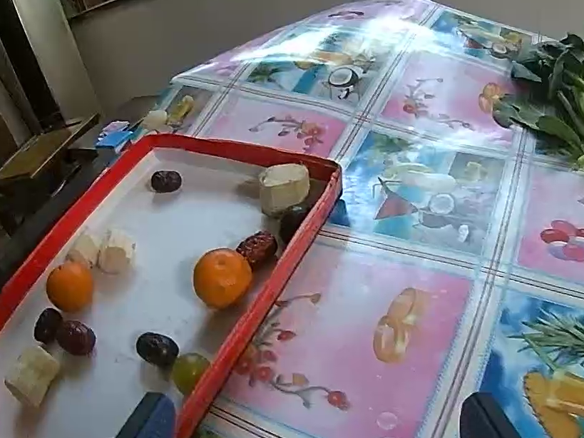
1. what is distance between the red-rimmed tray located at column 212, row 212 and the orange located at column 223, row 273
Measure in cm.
9.5 cm.
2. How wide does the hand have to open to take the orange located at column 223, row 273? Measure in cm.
3.4 cm.
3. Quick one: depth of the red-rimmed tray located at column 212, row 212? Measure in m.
0.319 m.
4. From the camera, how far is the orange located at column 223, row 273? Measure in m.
0.241 m.
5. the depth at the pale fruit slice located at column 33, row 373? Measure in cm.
21.9 cm.
